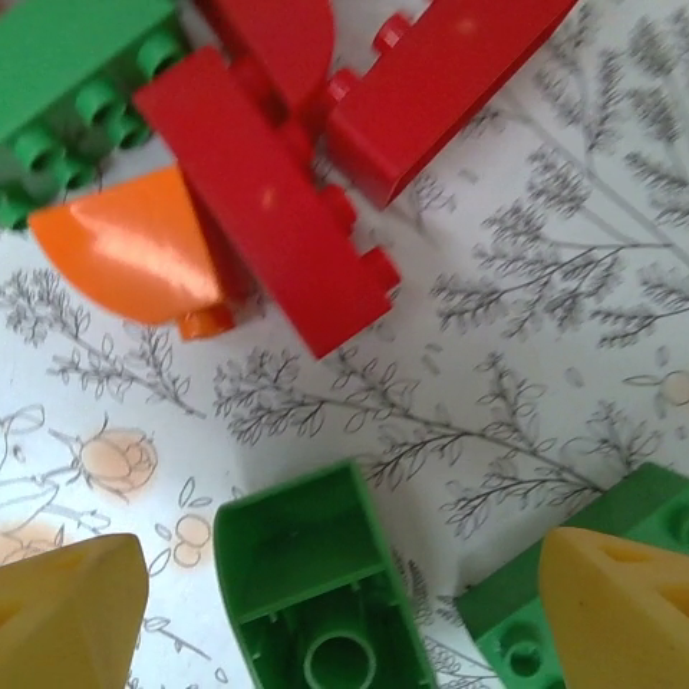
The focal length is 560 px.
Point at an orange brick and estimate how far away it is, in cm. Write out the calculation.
Position in the image: (132, 251)
Edges: (100, 192), (198, 339)
Size in pixels = sqrt((198 - 100)^2 + (339 - 192)^2) = 177 px
True size ≈ 3.5 cm
Depth = focal length * true size / size in pixels = 560 * 3.5 / 177 = 11.1 cm
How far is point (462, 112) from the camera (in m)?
0.111
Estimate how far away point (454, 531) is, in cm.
14.4
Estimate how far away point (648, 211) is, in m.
0.144
